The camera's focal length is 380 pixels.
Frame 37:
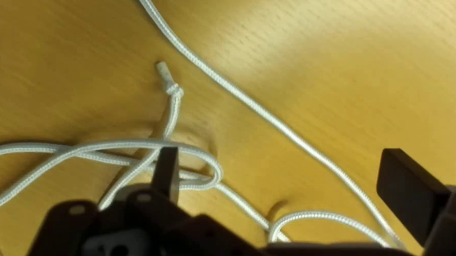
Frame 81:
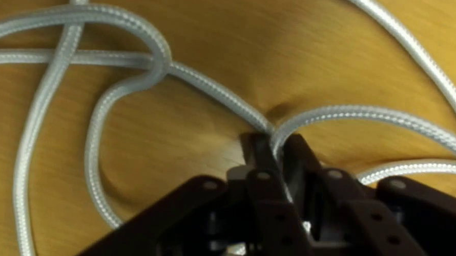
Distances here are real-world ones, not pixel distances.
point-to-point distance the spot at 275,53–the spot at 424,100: 7 centimeters.
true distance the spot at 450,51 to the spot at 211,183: 12 centimeters.
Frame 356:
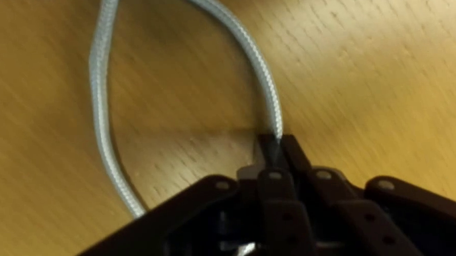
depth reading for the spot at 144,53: 16 centimeters.
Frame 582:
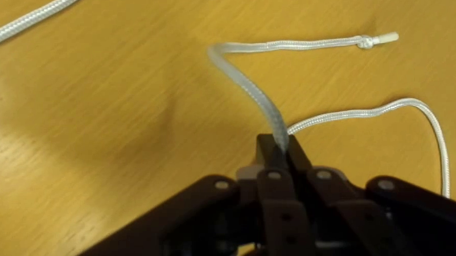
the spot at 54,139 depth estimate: 21 centimeters.
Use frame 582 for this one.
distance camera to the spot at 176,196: 12 centimeters.
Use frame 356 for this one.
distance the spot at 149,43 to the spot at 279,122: 7 centimeters.
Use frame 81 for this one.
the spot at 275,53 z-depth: 16 centimeters.
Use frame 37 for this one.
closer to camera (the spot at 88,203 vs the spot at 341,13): The spot at 88,203.
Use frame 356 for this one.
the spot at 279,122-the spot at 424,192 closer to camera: The spot at 424,192.
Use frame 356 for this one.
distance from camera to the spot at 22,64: 15 centimeters.
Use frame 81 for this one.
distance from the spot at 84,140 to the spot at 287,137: 9 centimeters.
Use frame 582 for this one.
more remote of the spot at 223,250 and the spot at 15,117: The spot at 15,117.
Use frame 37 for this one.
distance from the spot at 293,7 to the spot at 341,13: 3 centimeters.
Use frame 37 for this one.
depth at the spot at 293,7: 25 centimeters.
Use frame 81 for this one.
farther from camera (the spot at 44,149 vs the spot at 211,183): The spot at 44,149.
